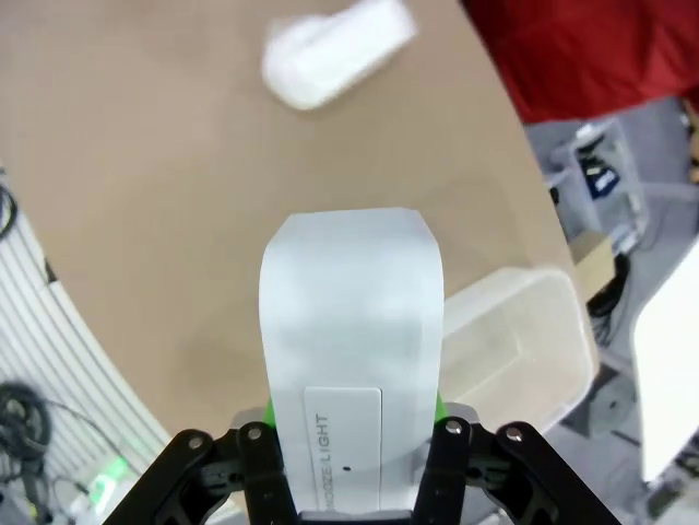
Let me check the distance from the clock at (351, 346) to the point at (605, 251).
Answer:
159.0 centimeters
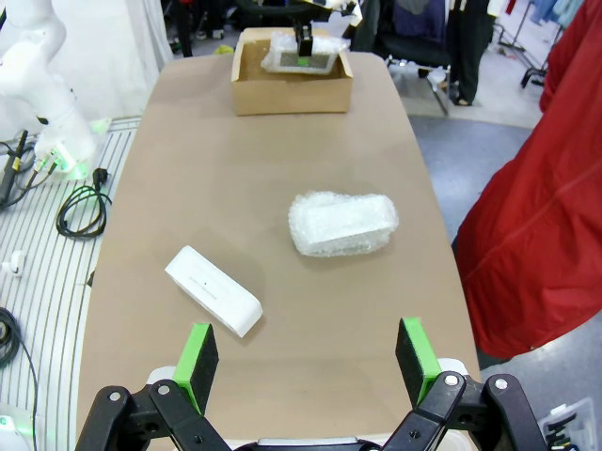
Let me check the distance from the wrapped clock at (341, 225) to the point at (106, 55).
Answer:
176.2 centimeters
